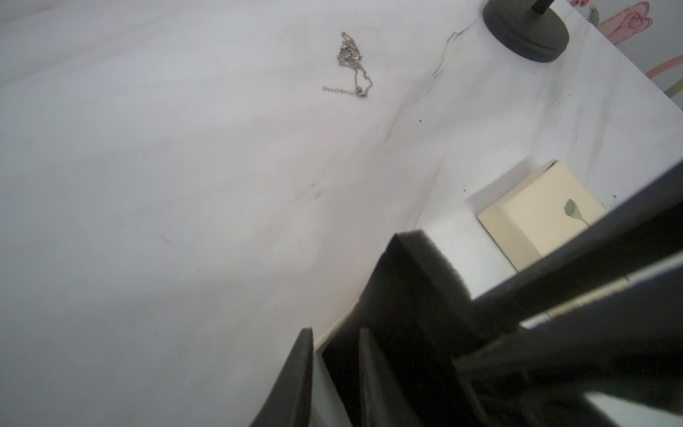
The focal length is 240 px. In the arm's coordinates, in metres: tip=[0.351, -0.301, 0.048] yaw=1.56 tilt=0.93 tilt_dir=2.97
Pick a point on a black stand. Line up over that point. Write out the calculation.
Black stand: at (525, 25)
Going straight down, the gripper lands at: (326, 340)
Gap right in the picture ≈ 0.238 m
Gap up in the picture ≈ 0.318 m
Picture right, in the arm's axes = (cos(yaw), sin(yaw)) = (cos(1.56), sin(1.56)) = (0.011, 1.000)
Picture up, in the arm's axes = (-sin(yaw), cos(yaw)) = (-1.000, 0.011)
Move = gap right * picture right + gap up * picture up = 0.238 * (0.011, 1.000) + 0.318 * (-1.000, 0.011) = (-0.315, 0.241) m
New position = tip + move = (0.351, -0.301) + (-0.315, 0.241) = (0.036, -0.060) m
Length of the move = sqrt((-0.315)^2 + 0.241^2) = 0.397 m
Lined up already (within 0.02 m)? 0.397 >= 0.02, so no
